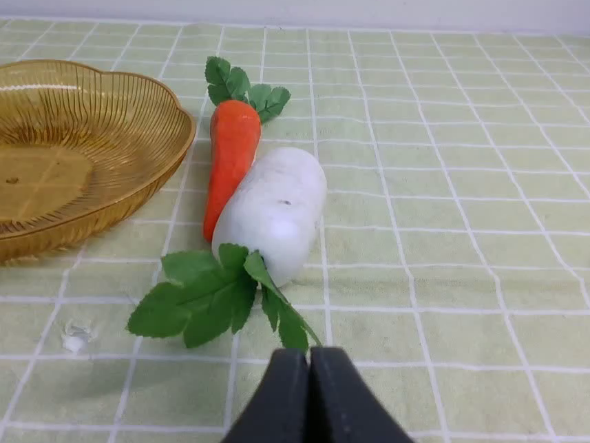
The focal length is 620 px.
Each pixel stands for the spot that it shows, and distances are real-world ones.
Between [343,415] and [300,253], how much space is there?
0.242 m

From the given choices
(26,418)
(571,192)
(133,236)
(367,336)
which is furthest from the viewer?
(571,192)

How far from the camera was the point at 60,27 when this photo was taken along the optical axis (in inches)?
28.22

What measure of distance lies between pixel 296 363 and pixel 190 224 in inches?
12.15

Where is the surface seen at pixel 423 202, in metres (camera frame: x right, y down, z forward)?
(0.090, -0.014, 0.440)

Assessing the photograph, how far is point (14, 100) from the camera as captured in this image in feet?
1.613

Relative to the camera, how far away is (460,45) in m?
0.713

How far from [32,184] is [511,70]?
1.574 feet

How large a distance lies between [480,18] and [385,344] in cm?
54.8

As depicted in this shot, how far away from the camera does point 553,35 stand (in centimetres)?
75.2

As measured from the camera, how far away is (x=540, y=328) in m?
0.338

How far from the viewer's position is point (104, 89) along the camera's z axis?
1.646 ft

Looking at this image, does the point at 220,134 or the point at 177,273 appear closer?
the point at 177,273

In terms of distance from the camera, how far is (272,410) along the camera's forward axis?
0.090 metres

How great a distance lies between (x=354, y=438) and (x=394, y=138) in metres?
0.455

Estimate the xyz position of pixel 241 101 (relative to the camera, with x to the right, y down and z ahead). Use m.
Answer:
(-0.043, -0.096, 0.500)

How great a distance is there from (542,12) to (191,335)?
63.7 cm

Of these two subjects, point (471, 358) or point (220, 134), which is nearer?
point (471, 358)

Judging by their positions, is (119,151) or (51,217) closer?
(51,217)

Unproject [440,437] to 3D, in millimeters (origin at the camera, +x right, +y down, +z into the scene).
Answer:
(65, 96, 278)

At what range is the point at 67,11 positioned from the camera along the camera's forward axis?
743mm

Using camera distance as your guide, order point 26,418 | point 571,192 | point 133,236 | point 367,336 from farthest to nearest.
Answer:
point 571,192
point 133,236
point 367,336
point 26,418

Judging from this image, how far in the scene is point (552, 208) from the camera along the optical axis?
0.440 metres
